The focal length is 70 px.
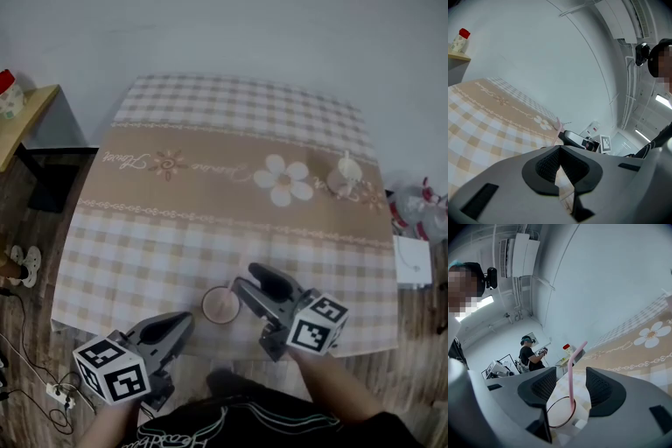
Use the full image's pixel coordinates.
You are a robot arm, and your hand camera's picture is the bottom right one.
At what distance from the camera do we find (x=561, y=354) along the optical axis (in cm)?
209.7

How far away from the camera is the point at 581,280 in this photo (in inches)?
25.84

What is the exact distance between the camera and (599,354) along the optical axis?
15.02 inches

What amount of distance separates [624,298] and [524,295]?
2.248 meters

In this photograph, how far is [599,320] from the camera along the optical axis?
28.81 inches

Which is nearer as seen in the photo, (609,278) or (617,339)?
(617,339)

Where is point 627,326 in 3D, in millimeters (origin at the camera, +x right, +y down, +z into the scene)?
(543, -77, 371)

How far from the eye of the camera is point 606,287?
0.490 meters

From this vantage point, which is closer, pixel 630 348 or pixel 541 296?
pixel 630 348

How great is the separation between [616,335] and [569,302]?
835mm

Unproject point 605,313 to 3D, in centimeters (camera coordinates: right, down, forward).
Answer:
(53.0, -26.3, 63.6)

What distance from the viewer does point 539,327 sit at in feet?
7.492

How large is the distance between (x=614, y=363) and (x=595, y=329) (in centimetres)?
72.8

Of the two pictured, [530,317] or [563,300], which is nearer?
[563,300]

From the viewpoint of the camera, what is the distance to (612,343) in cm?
37.2

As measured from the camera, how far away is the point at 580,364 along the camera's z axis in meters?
0.472

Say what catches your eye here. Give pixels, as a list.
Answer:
- cup (561,413)
- pink straw (570,375)

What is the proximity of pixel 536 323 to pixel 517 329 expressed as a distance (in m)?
0.676
